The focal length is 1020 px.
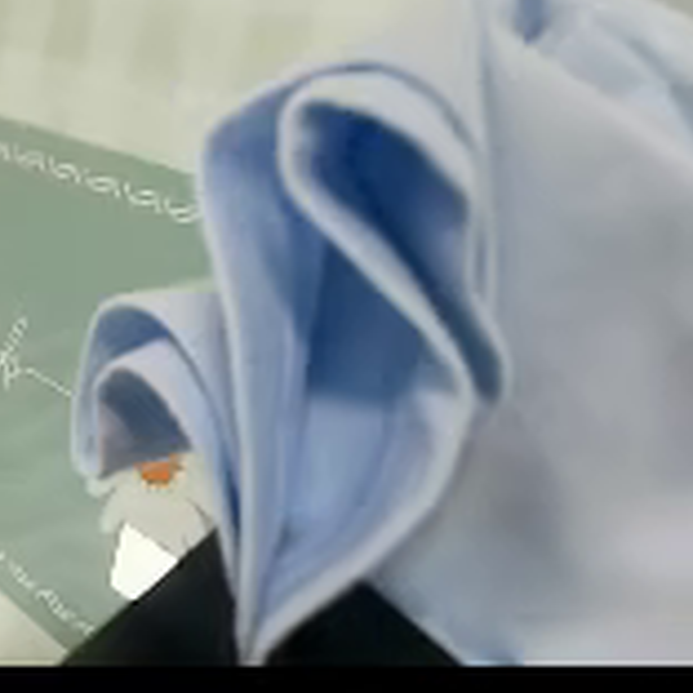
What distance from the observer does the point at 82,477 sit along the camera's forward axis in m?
0.554

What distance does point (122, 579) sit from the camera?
0.532 m

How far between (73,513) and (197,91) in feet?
0.794

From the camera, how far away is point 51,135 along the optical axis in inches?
22.84

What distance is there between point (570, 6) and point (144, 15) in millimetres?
248

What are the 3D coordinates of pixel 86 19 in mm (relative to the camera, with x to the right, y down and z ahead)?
(-145, -183, 560)

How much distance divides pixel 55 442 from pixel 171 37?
0.766ft

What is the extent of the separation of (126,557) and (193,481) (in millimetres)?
69

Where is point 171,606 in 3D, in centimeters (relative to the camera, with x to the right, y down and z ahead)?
(-2.6, 3.8, 14.7)

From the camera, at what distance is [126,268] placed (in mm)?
532

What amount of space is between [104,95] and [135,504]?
0.223m

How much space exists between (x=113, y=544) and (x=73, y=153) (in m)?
0.220

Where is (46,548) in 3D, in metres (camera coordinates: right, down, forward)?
(-0.173, 0.117, 0.575)

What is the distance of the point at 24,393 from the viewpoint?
23.29 inches

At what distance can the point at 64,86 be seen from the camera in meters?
0.572

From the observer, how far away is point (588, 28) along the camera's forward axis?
0.366m

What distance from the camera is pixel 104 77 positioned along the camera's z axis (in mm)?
548

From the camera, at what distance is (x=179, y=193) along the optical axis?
0.506 metres
